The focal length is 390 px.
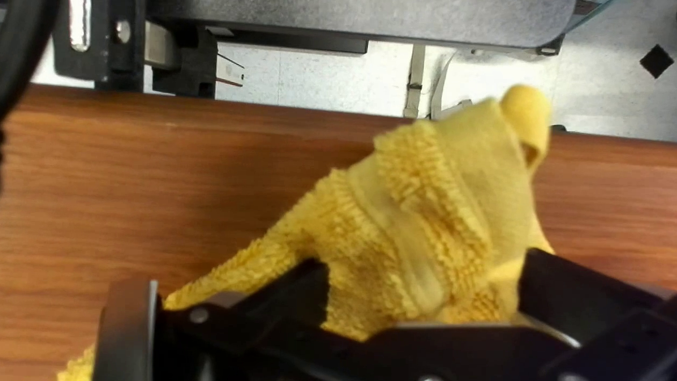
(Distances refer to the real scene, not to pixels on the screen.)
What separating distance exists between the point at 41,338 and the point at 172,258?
0.058 meters

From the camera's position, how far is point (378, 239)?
0.119 m

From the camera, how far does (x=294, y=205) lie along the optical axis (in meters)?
0.134

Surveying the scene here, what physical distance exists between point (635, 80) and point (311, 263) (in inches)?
47.56

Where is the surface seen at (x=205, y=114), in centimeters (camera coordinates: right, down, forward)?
(-4.4, -2.5, 13.2)

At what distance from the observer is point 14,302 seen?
13.8 cm

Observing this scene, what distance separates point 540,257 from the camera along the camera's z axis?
0.123 metres

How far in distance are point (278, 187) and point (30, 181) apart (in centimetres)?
7.9

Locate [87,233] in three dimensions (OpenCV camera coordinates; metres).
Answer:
(-0.085, 0.015, 0.135)

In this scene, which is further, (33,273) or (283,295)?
(33,273)

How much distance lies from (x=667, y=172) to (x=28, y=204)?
0.714ft

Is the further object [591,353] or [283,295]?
[283,295]

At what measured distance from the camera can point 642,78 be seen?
3.286 ft

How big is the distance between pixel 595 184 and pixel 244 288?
0.125 m

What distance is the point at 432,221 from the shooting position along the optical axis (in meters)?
0.120

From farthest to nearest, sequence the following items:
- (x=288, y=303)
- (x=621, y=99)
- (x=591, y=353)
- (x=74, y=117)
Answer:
(x=621, y=99) → (x=74, y=117) → (x=288, y=303) → (x=591, y=353)

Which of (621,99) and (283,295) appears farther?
(621,99)

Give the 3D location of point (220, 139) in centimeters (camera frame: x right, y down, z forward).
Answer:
(-3.9, -1.7, 12.9)

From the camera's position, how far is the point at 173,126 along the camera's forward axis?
128 millimetres

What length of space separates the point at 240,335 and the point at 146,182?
67 mm

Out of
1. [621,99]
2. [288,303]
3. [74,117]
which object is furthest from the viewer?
[621,99]

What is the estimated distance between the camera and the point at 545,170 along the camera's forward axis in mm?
137

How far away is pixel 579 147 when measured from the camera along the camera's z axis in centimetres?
14.0
